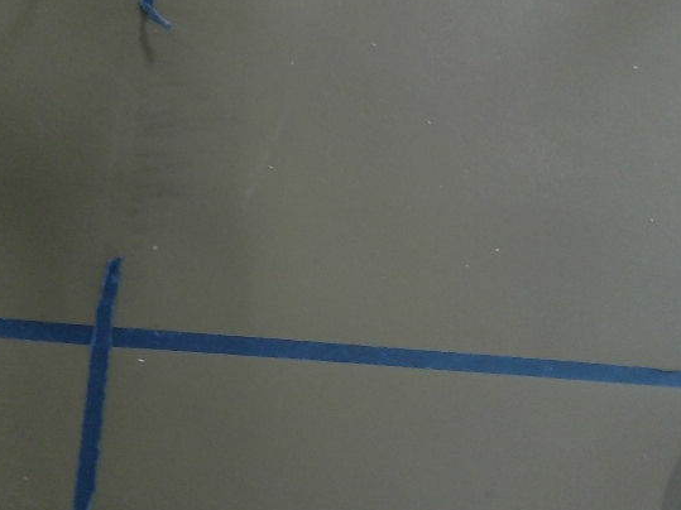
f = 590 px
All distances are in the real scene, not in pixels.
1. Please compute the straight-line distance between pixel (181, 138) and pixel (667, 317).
290 millimeters
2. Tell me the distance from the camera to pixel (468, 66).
344 millimeters
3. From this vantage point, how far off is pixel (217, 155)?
318 millimeters
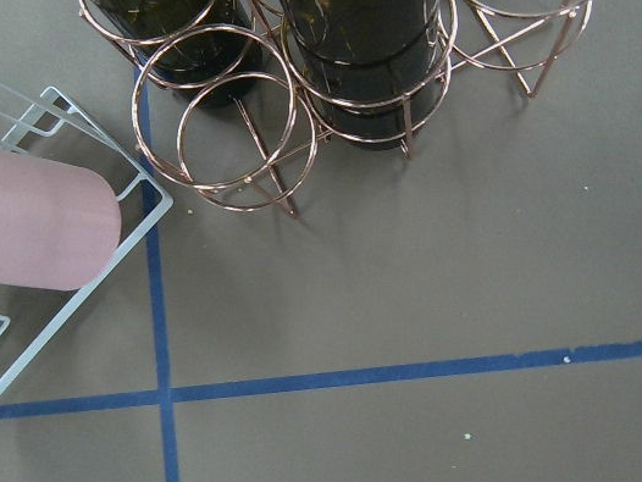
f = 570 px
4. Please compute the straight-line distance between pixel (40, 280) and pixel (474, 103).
291 millimeters
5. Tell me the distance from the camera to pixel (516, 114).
376 millimeters
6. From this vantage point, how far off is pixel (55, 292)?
412 millimeters
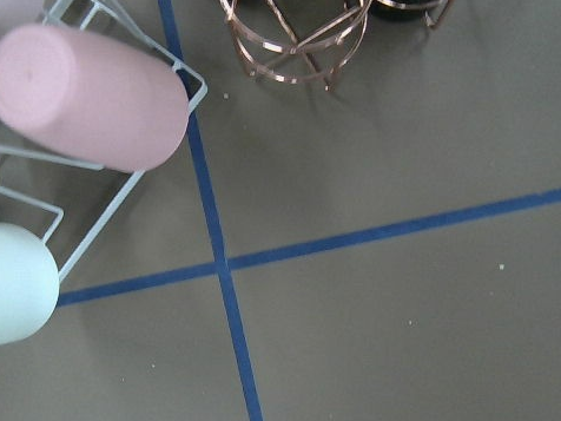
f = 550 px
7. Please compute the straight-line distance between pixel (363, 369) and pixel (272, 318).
73 millimeters
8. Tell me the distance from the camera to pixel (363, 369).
383 millimeters
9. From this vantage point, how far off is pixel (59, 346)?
369 millimeters
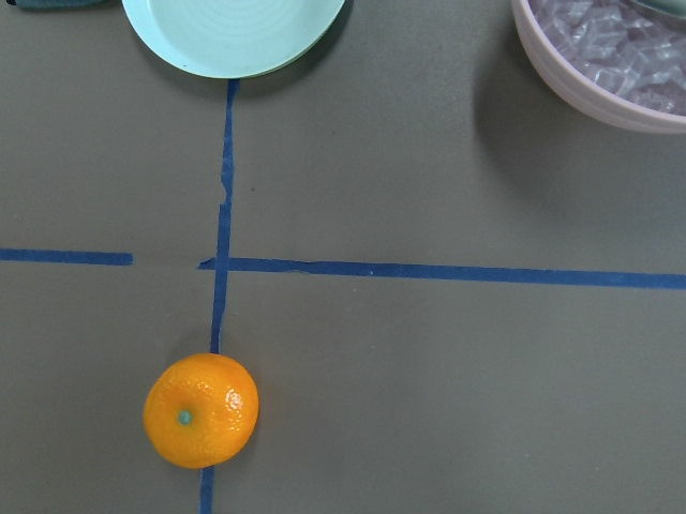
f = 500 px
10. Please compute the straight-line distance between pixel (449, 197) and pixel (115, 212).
258 millimeters
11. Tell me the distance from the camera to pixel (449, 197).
357 millimeters
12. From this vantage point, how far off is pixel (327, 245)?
366 millimeters
